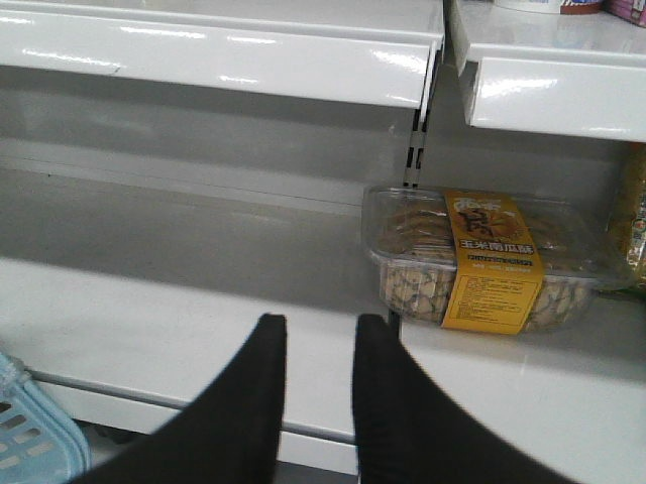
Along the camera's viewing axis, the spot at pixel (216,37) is 24.7 centimetres out.
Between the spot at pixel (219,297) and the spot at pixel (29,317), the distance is 18.3 centimetres.
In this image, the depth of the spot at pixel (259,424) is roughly 9.1 centimetres.
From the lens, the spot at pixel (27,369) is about 43.9 centimetres away.
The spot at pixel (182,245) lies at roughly 61.4 centimetres from the camera.
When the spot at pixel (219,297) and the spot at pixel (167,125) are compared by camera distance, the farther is the spot at pixel (167,125).
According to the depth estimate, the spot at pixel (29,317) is 49.4 centimetres from the camera.
